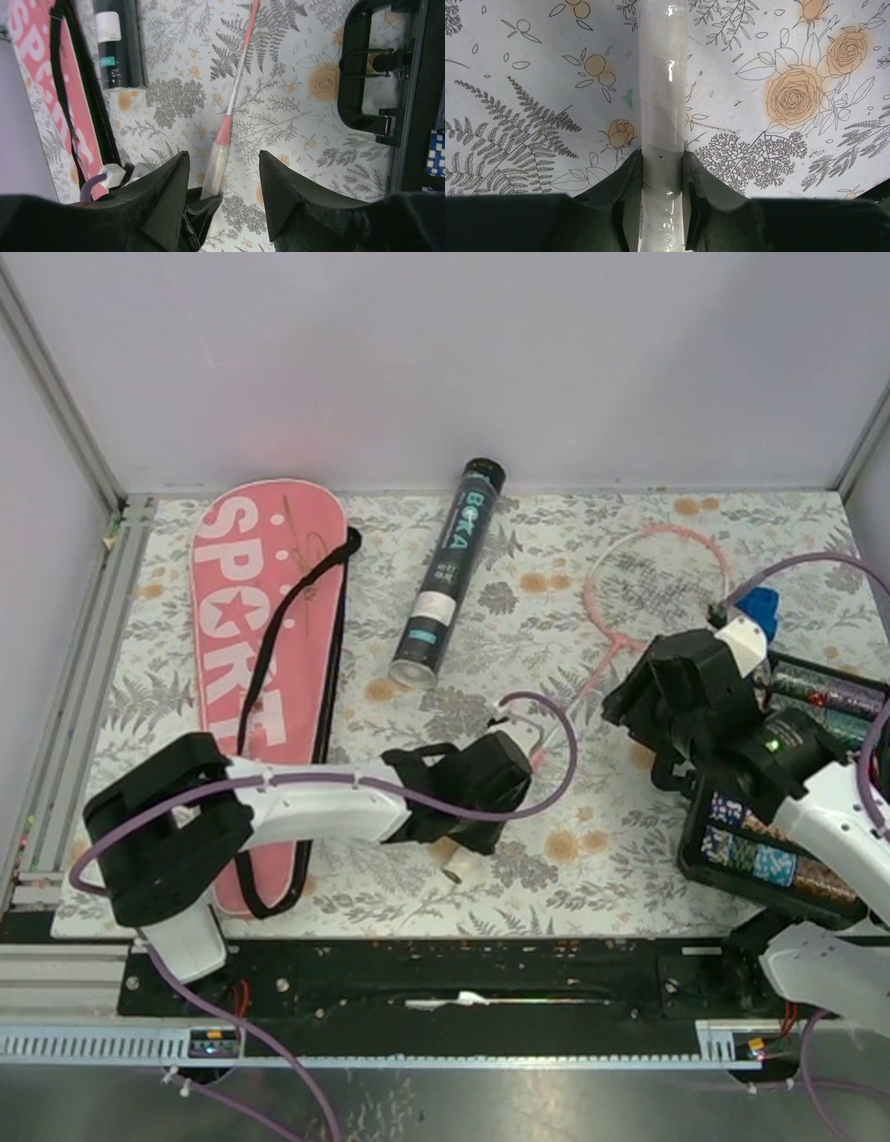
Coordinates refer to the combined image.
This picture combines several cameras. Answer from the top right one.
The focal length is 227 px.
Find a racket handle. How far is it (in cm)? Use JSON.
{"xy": [663, 105], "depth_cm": 12.3}
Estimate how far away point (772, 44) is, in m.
0.137
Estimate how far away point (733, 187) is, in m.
0.167
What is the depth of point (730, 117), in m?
0.149
